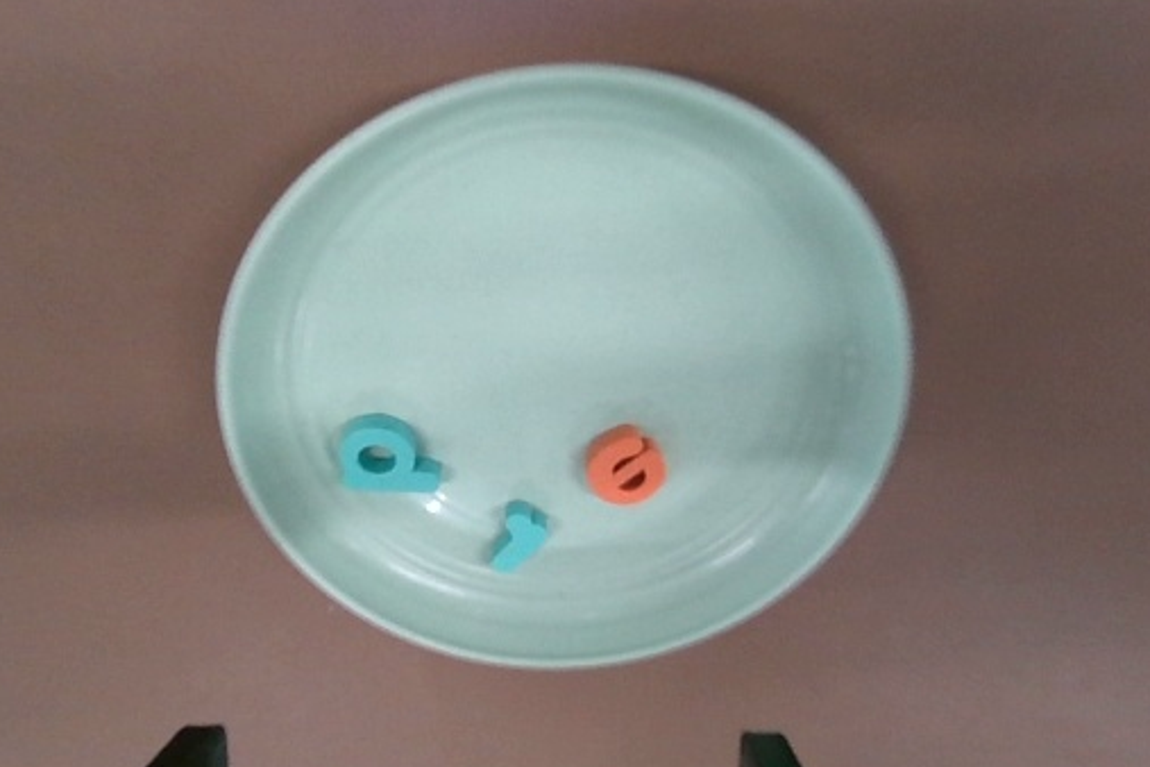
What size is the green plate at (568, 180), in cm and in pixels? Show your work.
Real span ≈ 19.6 cm
Opposite edges: (216, 367), (912, 367)
Span in the image = 912 - 216 = 696 px
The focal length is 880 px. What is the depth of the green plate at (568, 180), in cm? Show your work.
Depth = focal length * real span / span in the image = 880 * 19.6 / 696 = 24.8 cm
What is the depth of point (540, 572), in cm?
31.0
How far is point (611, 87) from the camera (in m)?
0.213
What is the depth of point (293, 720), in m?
0.359
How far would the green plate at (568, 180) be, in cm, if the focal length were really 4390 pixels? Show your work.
Depth = focal length * real span / span in the image = 4390 * 19.6 / 696 = 123.6 cm
